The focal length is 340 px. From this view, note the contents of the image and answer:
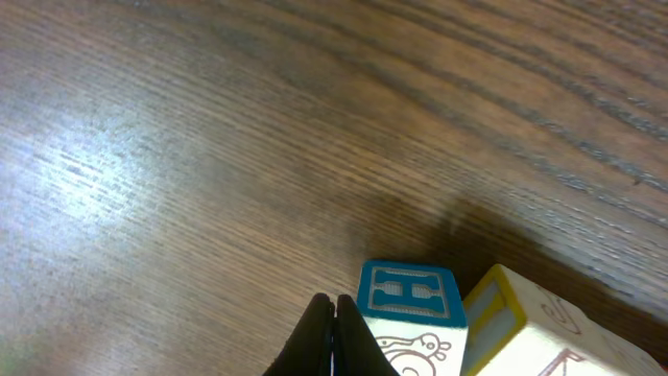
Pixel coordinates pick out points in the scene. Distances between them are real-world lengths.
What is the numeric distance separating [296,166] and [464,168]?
0.053 m

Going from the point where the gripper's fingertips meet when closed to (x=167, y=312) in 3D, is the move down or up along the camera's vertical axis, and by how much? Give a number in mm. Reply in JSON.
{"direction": "down", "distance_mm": 19}

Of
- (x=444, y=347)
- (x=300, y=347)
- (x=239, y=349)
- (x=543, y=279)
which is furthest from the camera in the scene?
(x=239, y=349)

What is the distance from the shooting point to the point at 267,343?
13.9cm

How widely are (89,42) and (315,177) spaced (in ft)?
0.290

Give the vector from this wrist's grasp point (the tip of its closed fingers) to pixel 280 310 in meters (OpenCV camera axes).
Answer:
(-0.020, 0.014, 0.038)

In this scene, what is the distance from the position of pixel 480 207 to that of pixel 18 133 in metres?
0.171

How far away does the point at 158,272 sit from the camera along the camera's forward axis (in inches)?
5.41

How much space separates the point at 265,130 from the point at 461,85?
61 millimetres

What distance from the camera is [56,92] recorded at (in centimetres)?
12.0

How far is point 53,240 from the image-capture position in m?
0.143

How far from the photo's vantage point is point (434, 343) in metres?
0.087

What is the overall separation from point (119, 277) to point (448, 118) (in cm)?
14.4

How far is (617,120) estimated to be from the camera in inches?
3.60

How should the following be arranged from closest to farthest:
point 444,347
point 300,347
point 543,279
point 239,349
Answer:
1. point 300,347
2. point 444,347
3. point 543,279
4. point 239,349

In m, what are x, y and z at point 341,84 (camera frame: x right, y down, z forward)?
(0.003, -0.031, 0.102)

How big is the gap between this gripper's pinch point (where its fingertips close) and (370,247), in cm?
2.9

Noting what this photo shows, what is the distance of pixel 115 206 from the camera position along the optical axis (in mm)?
131

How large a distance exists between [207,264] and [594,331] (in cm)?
13.1

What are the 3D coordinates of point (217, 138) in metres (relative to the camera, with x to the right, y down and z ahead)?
(-0.038, -0.016, 0.114)

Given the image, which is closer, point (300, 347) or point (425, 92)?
point (300, 347)

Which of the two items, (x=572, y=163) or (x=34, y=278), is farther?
(x=34, y=278)

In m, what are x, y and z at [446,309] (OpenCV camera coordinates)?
(0.032, 0.034, 0.093)

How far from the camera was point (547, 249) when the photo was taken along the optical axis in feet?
0.347

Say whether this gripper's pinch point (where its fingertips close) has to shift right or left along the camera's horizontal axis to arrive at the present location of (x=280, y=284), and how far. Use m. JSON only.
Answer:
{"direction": "left", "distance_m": 0.019}

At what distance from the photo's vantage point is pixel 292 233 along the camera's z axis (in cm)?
12.1

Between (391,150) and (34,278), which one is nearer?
(391,150)
